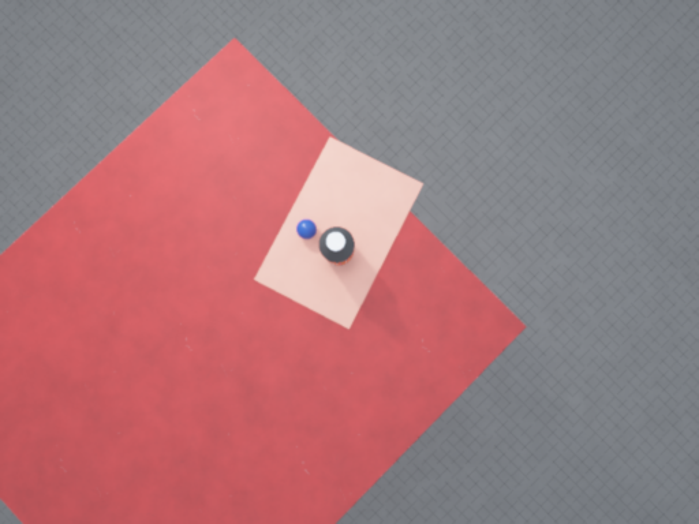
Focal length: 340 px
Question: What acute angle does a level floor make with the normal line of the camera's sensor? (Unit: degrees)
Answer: 86°

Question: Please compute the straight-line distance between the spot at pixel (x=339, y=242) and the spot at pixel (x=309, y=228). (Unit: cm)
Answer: 14 centimeters

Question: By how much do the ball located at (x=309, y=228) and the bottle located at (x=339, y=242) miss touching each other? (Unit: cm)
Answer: 2 centimeters

